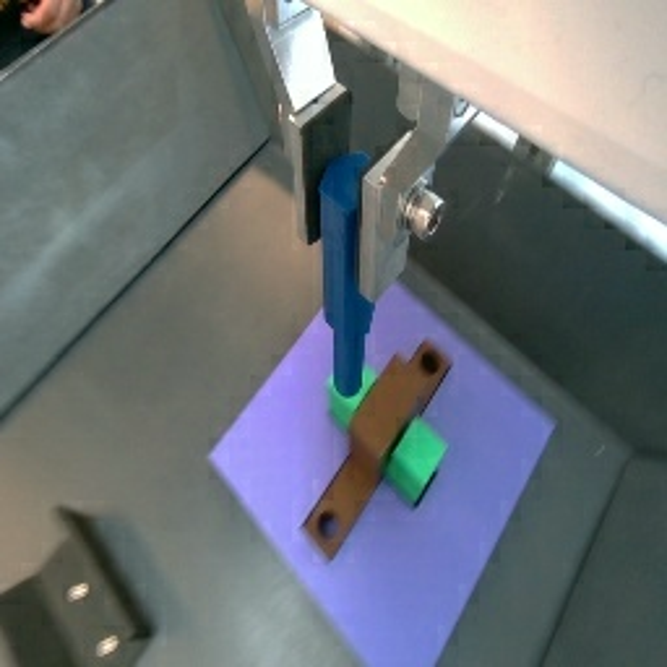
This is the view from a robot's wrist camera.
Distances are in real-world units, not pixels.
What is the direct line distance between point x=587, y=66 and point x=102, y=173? 54.7 cm.
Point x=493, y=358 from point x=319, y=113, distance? 38.9 cm.
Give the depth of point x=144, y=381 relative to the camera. 46.7 cm.
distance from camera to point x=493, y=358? 45.8 cm.
